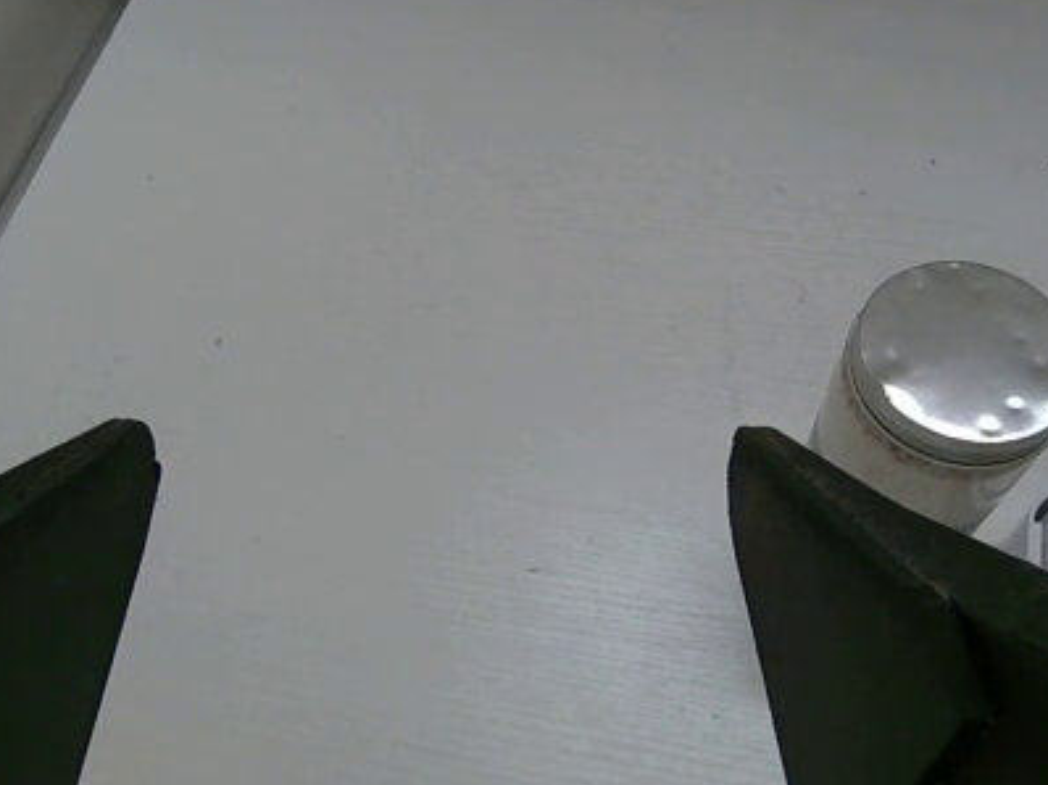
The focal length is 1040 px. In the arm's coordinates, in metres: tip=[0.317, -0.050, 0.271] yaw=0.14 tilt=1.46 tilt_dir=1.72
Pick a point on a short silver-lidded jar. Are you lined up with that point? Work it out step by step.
Short silver-lidded jar: pixel (957, 375)
Where the gripper would land if it went straight down: (513, 778)
Gap right in the image ≈ 0.123 m
Gap up in the image ≈ 0.071 m
Image right, in the arm's axes = (cos(yaw), sin(yaw)) = (cos(0.14), sin(0.14)) = (0.990, 0.140)
Image up, in the arm's axes = (-sin(yaw), cos(yaw)) = (-0.140, 0.990)
Move = gap right × image right + gap up × image up = 0.123 × (0.990, 0.140) + 0.071 × (-0.140, 0.990) = (0.112, 0.088) m
Goal = tip + move = (0.317, -0.050) + (0.112, 0.088) = (0.429, 0.038) m
Distance to move = √(0.112² + 0.088²) = 0.142 m
Lined up (within 0.02 m)? 0.142 ≥ 0.02, so no
